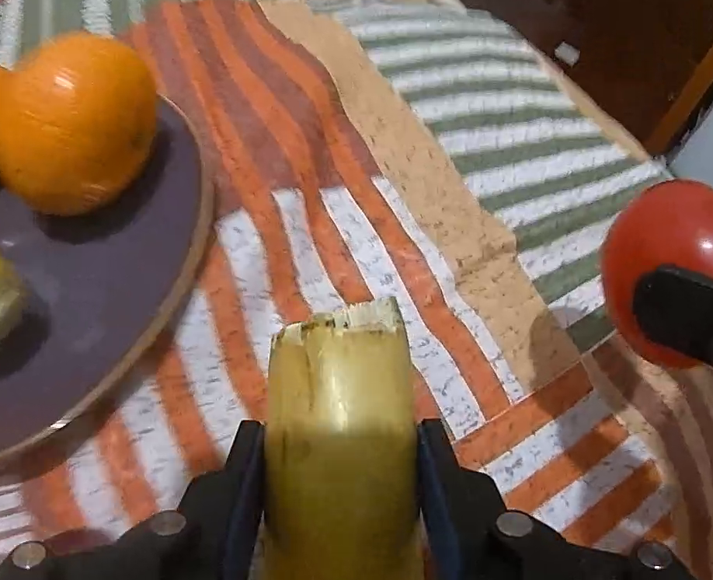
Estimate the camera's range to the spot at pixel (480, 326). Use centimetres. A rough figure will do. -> I'd say 17 centimetres.
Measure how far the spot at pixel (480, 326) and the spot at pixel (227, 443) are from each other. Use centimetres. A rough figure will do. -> Best guess: 10 centimetres.
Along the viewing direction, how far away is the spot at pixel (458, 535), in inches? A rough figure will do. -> 3 inches or so.
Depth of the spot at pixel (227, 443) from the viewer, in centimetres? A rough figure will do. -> About 13 centimetres from the camera.
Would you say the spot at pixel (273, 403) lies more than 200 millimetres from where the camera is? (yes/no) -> No.
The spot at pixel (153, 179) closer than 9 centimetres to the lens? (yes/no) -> No.
